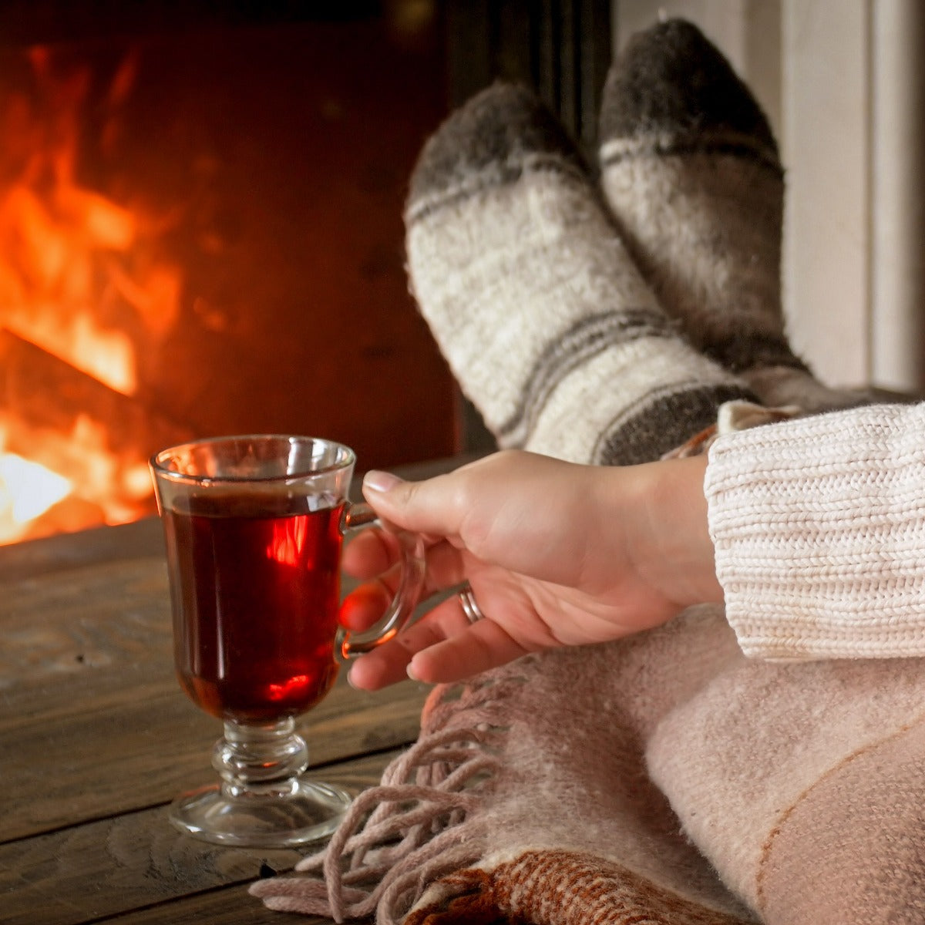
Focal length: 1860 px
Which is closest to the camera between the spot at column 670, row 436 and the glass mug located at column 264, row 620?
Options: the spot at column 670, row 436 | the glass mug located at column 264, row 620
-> the glass mug located at column 264, row 620
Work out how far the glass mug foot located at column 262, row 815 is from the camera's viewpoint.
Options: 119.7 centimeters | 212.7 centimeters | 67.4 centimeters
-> 67.4 centimeters
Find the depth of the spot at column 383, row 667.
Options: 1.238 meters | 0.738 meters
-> 0.738 meters
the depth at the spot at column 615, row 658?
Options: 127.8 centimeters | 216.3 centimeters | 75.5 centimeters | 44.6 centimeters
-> 75.5 centimeters
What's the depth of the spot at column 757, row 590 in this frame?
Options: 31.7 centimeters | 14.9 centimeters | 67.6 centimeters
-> 67.6 centimeters
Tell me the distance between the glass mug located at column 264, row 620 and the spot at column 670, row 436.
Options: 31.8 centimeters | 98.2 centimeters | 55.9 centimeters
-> 31.8 centimeters
